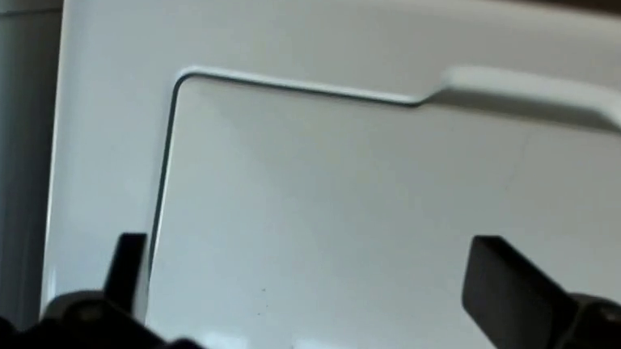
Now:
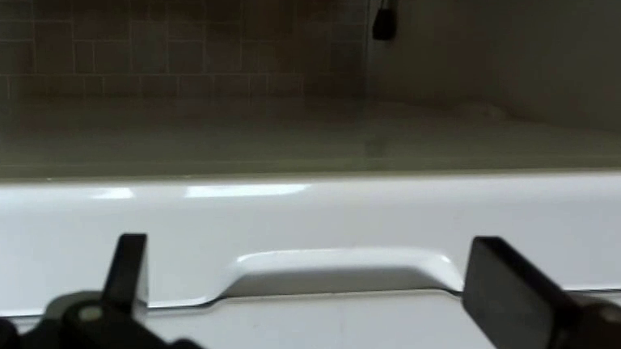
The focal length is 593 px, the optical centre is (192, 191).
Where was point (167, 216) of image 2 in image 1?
[404, 20]
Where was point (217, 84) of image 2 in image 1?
out of view
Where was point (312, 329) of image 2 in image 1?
[497, 143]
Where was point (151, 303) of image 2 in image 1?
[371, 92]
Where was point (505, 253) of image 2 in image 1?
on the gripper
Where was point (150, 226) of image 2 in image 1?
[388, 25]
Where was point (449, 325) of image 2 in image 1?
[617, 166]
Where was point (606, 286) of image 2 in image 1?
out of view
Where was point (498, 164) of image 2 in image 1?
out of view
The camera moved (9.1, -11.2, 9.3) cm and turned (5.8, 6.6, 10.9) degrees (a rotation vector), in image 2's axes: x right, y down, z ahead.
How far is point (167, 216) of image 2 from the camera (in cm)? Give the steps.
In image 1: (404, 20)
Lens distortion: small
With the camera's turn undone = (404, 20) rotated by (-5.8, -6.6, -10.9) degrees = (297, 59)
Parallax in y = 59 - 216 = -157 px
Pixels from centre = 59 - 191 = -132 px
Depth = (focal length * move down - pixels from centre * move ahead) / parallax = (593 * (-11.2) - (-132) * 9.3) / (-157) = (-6641.6 - (-1227.6)) / (-157) = -5414 / (-157) = 34.5 cm
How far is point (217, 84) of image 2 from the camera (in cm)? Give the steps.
In image 1: out of view, so can't triangulate
Depth: about 126.8 cm
